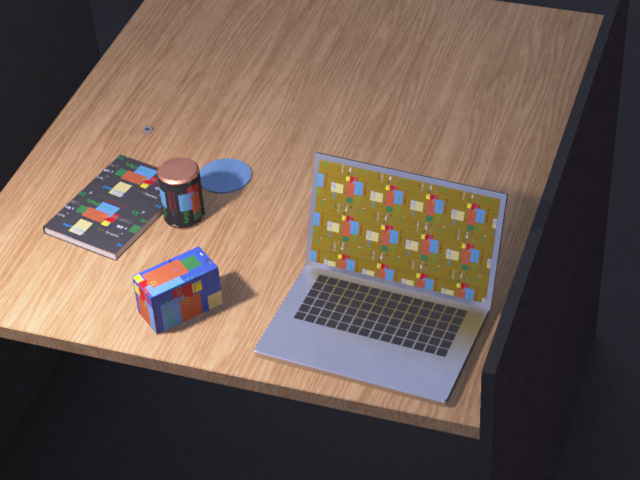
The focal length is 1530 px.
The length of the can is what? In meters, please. around 0.12 meters
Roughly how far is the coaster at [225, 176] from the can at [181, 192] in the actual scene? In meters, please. About 0.18 meters, straight-line.
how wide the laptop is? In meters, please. It measures about 0.33 meters.
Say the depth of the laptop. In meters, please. Somewhere near 2.56 meters.
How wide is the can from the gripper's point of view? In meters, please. Maybe 0.07 meters.
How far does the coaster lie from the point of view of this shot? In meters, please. I'd estimate 2.82 meters.
